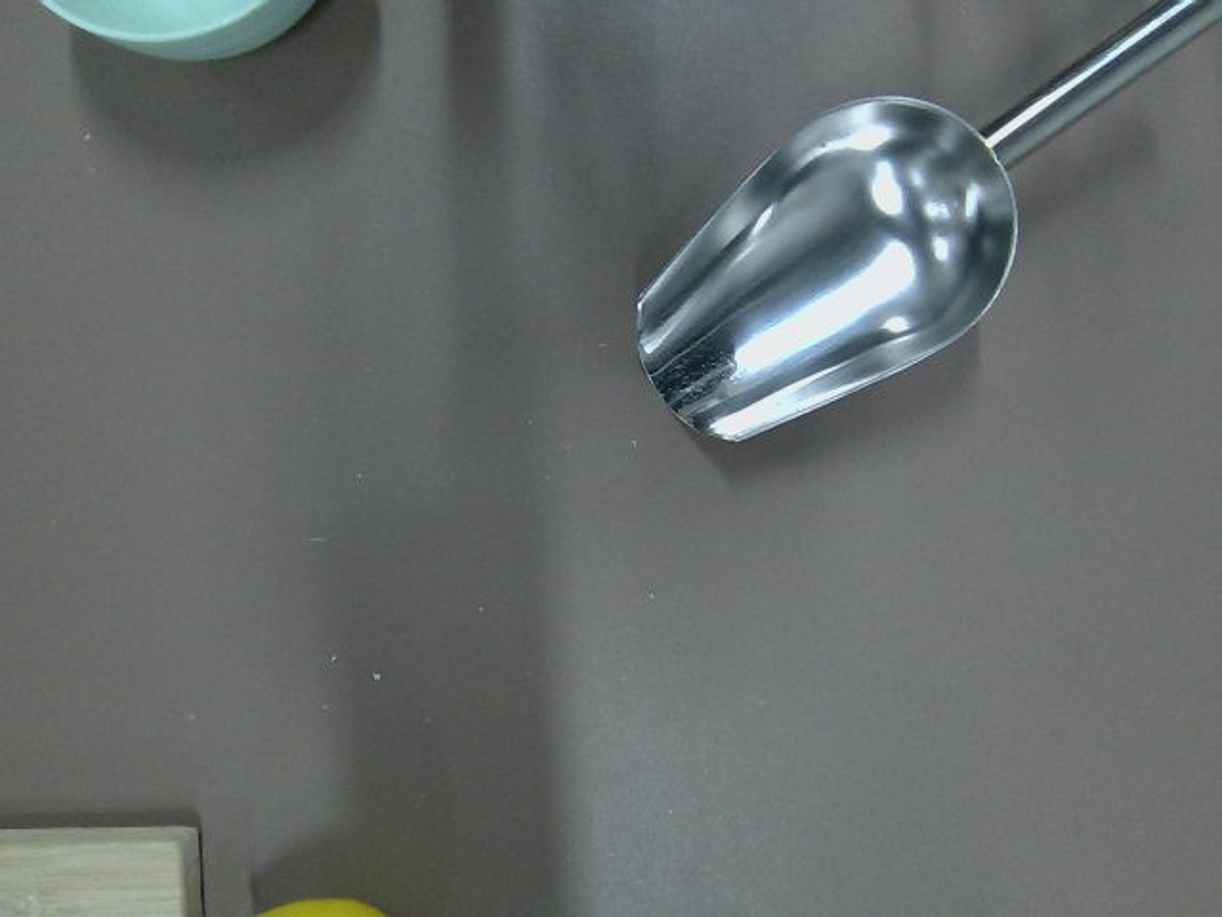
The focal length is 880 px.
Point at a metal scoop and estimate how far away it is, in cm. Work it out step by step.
Position in the image: (863, 247)
Edge pixels: (846, 105), (1009, 269)
Apparent size = √((1009 - 846)² + (269 - 105)²) = 231 px
Real size ≈ 8.6 cm
Distance = focal length × real size / apparent size = 880 × 8.6 / 231 = 32.8 cm
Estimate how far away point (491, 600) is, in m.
0.36
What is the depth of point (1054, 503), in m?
0.36
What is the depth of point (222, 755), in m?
0.36
